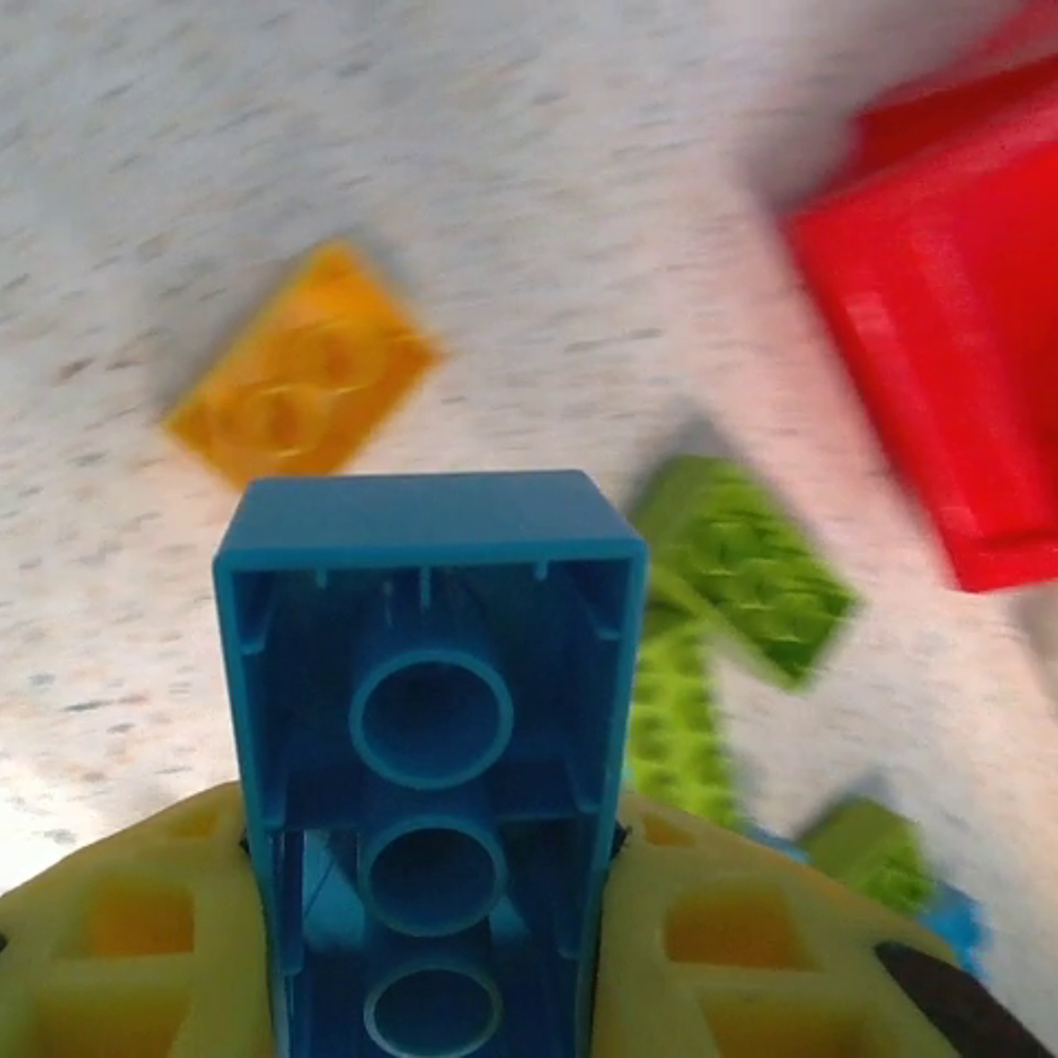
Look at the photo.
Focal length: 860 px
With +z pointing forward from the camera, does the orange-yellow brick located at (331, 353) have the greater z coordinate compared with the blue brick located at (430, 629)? Yes
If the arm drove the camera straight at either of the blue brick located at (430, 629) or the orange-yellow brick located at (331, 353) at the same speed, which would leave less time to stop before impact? The blue brick
